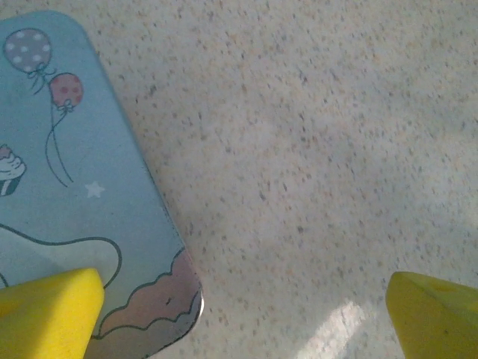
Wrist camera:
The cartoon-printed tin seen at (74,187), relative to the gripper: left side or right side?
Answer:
left
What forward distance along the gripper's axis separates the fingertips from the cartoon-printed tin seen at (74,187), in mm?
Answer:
16
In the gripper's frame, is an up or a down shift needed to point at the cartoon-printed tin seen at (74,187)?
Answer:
up
